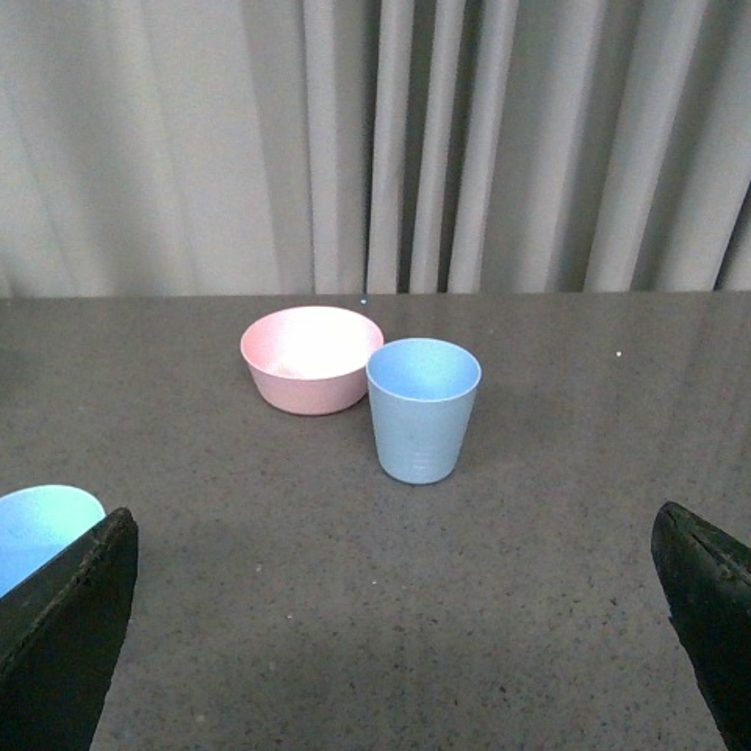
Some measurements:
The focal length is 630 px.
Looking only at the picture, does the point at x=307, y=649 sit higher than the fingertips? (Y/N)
N.
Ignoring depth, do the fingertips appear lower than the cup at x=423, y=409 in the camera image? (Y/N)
Y.
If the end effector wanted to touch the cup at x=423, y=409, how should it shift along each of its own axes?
4.3cm right, 14.2cm down, 25.7cm forward.
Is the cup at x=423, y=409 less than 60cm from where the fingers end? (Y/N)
Y.
